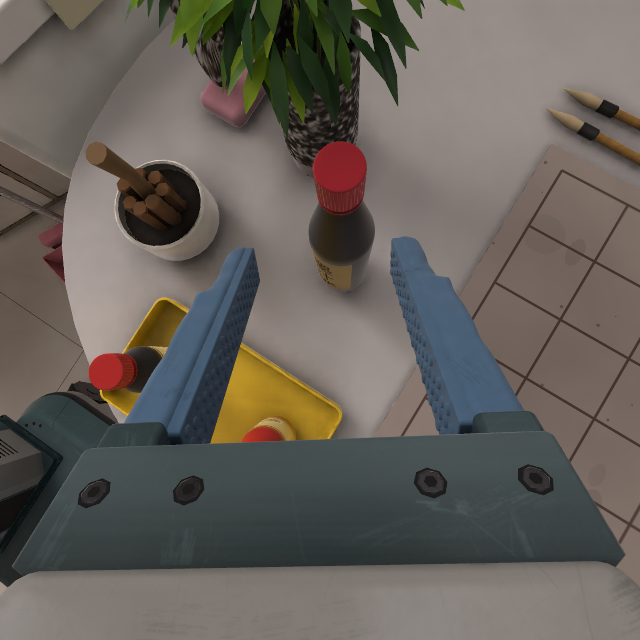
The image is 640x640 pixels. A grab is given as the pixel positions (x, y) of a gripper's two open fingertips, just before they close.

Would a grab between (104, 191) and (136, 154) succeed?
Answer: Yes

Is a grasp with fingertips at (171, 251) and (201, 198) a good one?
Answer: No

